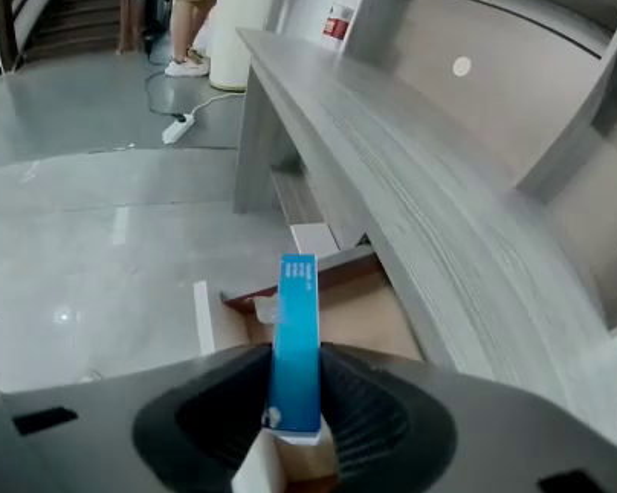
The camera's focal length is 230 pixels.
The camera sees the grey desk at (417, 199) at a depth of 14.2cm.
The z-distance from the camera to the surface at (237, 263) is 85.7cm.
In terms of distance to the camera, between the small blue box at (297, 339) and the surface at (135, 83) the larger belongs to the surface at (135, 83).
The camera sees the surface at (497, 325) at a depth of 9.9cm.
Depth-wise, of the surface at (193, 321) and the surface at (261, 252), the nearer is the surface at (193, 321).
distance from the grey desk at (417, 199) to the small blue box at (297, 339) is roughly 11.4cm
